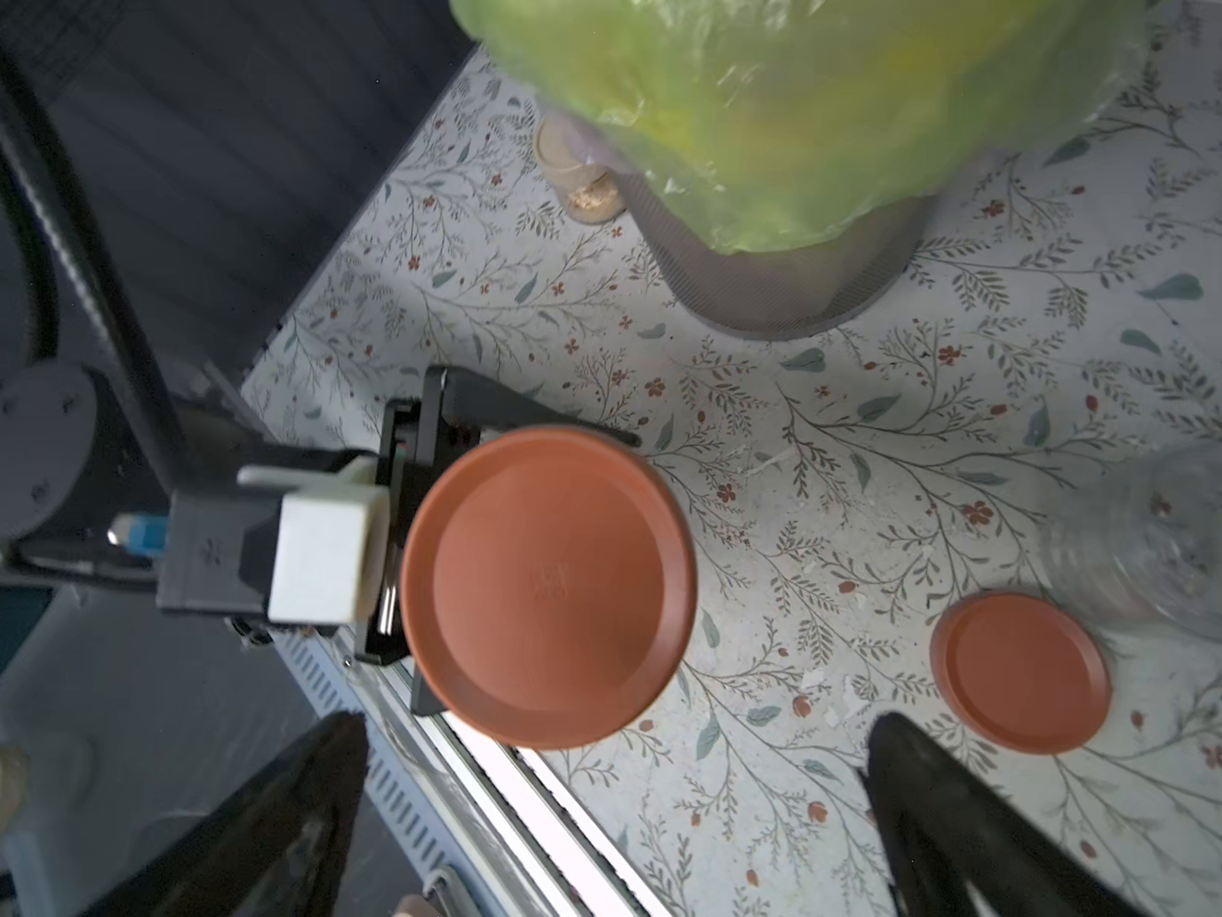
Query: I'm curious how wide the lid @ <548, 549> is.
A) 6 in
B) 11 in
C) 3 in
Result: C
